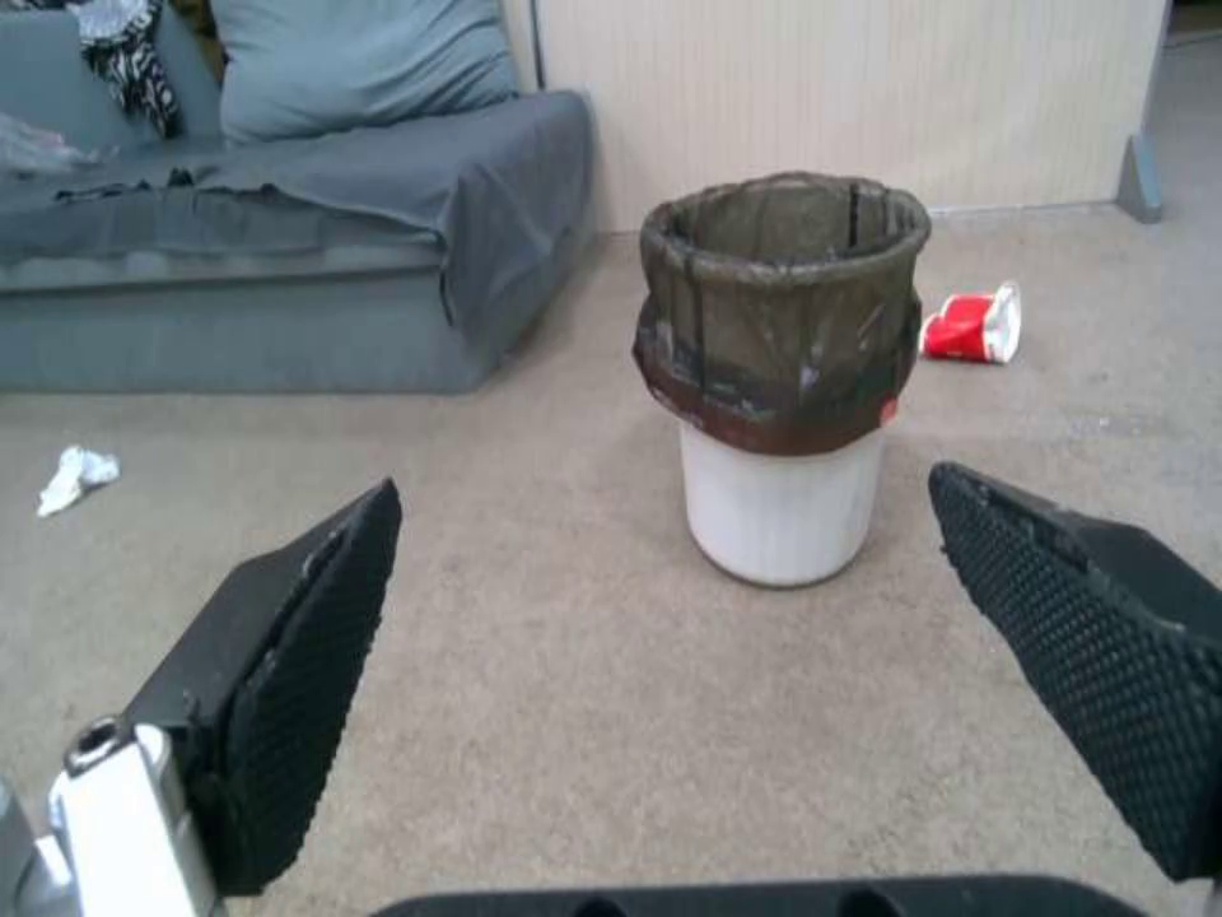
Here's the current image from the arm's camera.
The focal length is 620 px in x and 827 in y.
Between the trash bin at (778, 326) and the red-and-white paper cup at (978, 326), which is at greater depth?
The red-and-white paper cup

Set the gripper width for the trash bin at (778, 326): how wide is it?
Approximately 253 mm

What's the length of the vector from the trash bin at (778, 326) to the pillow at (316, 68)?
Approximately 1315 mm

